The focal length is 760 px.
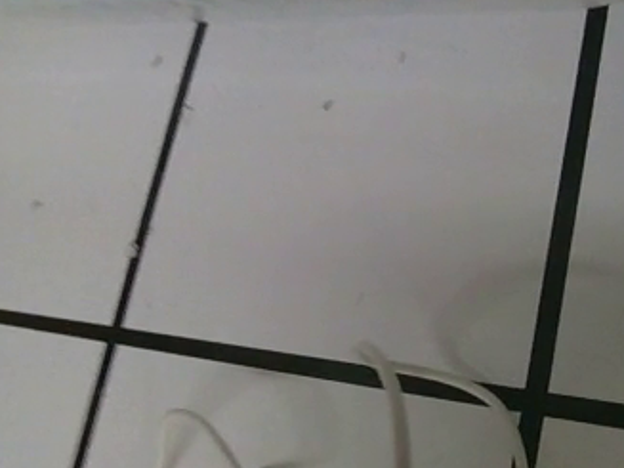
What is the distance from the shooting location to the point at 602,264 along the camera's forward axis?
0.408 ft

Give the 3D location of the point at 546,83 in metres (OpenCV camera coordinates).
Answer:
(0.044, -0.028, 0.142)

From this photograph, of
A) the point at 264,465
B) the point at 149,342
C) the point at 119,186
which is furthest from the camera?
the point at 119,186

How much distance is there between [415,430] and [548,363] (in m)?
0.026

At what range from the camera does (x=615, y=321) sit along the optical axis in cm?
12.0

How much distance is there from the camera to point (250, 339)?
6.16 inches

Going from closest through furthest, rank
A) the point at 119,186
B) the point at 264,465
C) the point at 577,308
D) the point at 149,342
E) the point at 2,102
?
the point at 577,308 < the point at 264,465 < the point at 149,342 < the point at 119,186 < the point at 2,102

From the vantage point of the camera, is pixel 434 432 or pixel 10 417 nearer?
pixel 434 432

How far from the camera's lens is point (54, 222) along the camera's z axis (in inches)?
7.94

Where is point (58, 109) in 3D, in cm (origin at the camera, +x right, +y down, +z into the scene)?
(-7.0, -3.4, 21.7)

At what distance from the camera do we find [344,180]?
158mm

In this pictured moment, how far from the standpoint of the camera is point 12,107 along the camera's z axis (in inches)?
9.03

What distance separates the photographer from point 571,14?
0.474 feet

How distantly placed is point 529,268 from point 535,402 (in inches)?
0.93

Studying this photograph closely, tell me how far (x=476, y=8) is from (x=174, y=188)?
8.0cm

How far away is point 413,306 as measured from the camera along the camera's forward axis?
0.459ft

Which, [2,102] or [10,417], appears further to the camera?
[2,102]

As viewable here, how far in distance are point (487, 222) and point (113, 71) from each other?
0.119 m

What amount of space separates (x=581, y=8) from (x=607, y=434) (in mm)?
80

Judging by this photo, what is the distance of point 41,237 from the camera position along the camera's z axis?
0.202 m

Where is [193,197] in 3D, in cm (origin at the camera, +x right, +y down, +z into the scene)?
(-2.7, -0.8, 17.9)

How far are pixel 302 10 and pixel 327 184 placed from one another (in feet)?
0.138

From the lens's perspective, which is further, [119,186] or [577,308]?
[119,186]
